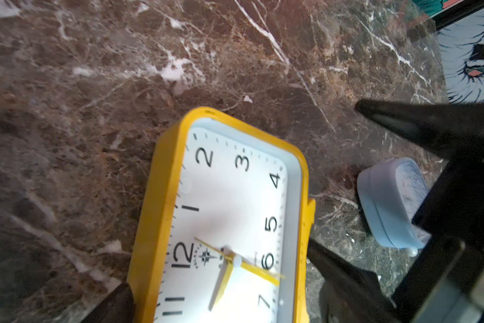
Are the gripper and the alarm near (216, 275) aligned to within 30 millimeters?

Yes

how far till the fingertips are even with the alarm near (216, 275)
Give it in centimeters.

2.1 centimeters

